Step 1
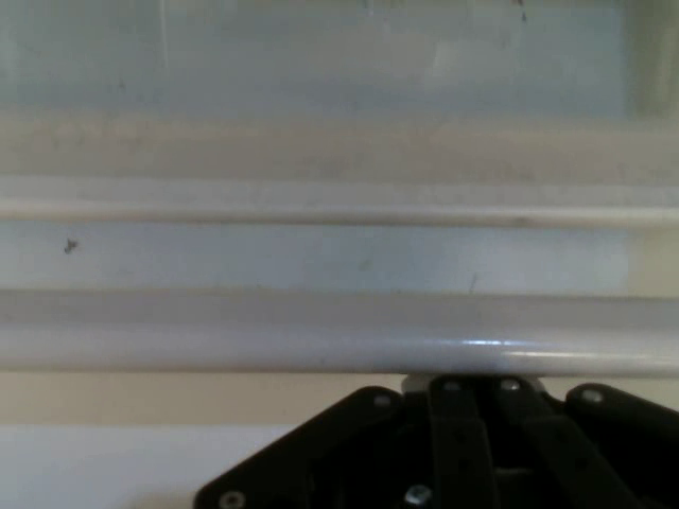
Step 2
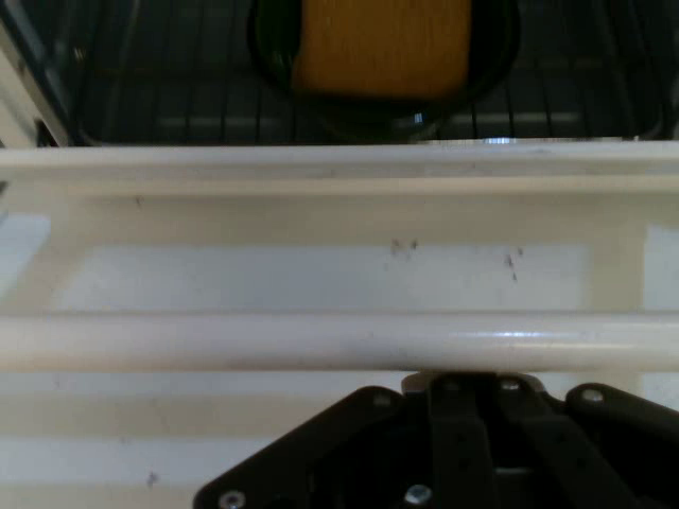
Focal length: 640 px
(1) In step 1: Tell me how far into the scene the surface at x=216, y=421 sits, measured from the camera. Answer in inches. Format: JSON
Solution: {"estimate_in": 10.8}
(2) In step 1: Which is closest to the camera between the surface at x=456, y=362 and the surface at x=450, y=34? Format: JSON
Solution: {"estimate": "surface at x=456, y=362"}
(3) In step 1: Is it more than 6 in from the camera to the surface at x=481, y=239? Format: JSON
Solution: {"estimate": true}
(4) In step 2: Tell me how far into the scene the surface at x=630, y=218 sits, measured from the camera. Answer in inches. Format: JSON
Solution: {"estimate_in": 16.7}
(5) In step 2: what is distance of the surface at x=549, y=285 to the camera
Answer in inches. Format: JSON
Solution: {"estimate_in": 15.8}
